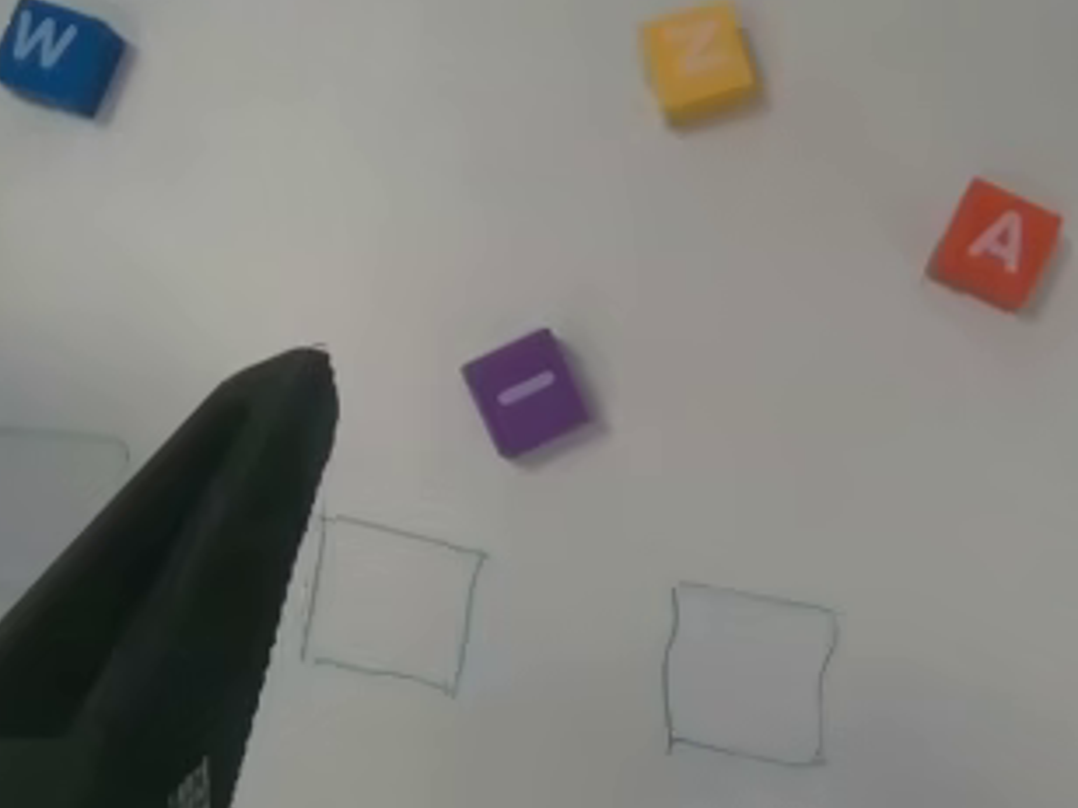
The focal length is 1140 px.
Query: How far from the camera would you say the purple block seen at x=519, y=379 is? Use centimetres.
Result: 34.1
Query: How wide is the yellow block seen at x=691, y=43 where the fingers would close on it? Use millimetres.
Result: 30
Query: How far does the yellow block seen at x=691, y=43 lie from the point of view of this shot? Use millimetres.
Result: 352
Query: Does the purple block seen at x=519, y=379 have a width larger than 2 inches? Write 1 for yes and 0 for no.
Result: 0
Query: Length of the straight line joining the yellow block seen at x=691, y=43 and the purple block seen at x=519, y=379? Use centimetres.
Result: 11.7
